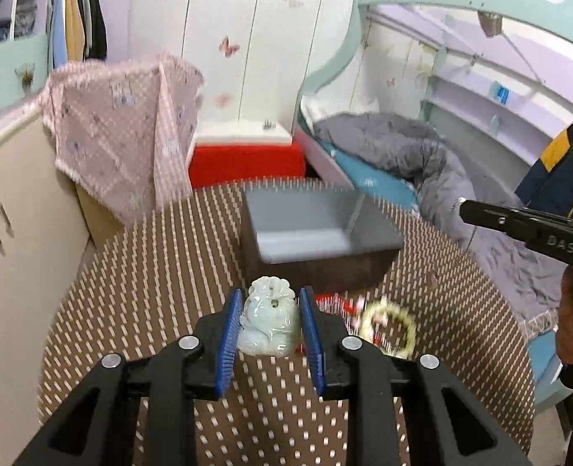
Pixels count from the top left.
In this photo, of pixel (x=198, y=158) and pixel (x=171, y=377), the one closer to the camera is pixel (x=171, y=377).
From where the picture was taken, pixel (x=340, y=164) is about 1.2 metres away.
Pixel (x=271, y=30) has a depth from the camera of 1.2 metres.
